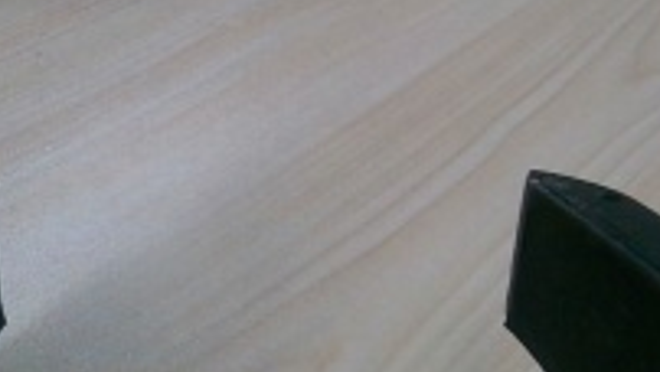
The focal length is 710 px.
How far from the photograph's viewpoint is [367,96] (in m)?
0.186

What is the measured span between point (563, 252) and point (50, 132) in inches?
4.09

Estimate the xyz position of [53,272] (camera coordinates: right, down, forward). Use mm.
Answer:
(-54, 17, 132)

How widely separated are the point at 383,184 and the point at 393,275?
0.076 ft

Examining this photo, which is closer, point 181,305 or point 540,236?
point 540,236

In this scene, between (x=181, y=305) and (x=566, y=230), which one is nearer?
(x=566, y=230)

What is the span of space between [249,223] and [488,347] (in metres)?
0.059

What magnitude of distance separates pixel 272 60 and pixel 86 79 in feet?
0.158

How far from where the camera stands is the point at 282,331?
14.7cm

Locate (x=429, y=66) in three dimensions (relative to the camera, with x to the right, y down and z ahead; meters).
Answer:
(0.026, -0.032, 0.200)

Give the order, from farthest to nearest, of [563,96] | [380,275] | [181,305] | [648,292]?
1. [563,96]
2. [380,275]
3. [181,305]
4. [648,292]

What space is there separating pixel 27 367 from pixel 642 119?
0.183 metres

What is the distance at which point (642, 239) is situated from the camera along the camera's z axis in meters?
0.084

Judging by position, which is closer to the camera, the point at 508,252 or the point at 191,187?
the point at 191,187

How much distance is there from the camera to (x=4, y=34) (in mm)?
151

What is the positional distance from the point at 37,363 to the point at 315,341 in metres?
0.056

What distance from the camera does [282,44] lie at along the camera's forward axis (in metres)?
0.183

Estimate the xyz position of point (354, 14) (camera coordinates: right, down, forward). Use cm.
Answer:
(0.6, -4.7, 19.8)

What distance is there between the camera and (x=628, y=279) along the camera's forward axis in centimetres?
8.2

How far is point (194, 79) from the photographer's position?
0.548ft

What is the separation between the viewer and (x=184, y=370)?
0.135 meters

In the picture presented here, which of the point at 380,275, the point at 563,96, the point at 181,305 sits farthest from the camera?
the point at 563,96

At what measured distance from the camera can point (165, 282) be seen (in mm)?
141
